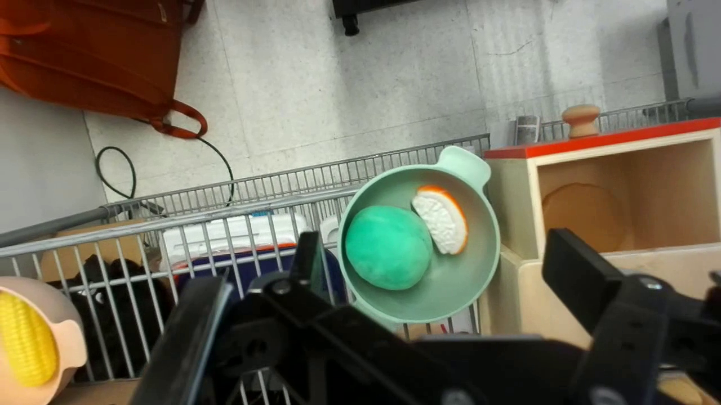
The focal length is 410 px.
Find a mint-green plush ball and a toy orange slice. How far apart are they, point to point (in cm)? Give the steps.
Mint-green plush ball: pixel (389, 247), depth: about 28.7 cm
Toy orange slice: pixel (442, 219), depth: about 31.5 cm
Gap in the image plane: about 4.6 cm
Depth gap = 31.5 - 28.7 = 2.8 cm
Straight-line distance = sqrt(gap in the image plane^2 + depth gap^2) = sqrt(4.6^2 + 2.8^2) = 5.4 cm
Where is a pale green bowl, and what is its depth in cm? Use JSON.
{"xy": [473, 292], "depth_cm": 30.7}
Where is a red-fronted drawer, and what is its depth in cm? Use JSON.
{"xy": [608, 138], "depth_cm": 24.5}
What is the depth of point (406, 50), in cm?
100.5
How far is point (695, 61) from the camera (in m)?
0.866
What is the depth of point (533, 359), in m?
0.089
